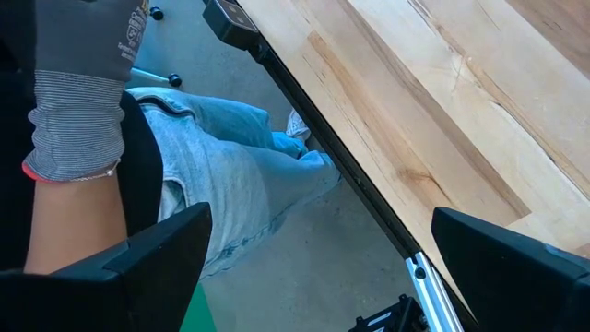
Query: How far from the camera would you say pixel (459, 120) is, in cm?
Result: 27.0 cm.
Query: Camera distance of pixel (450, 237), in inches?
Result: Roughly 3.8 in.
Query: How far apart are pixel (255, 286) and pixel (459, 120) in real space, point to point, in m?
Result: Straight line: 1.397 m.
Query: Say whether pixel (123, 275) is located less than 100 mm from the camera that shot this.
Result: yep
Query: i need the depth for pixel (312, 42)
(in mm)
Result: Depth: 333 mm.
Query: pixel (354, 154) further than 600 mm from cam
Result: nope
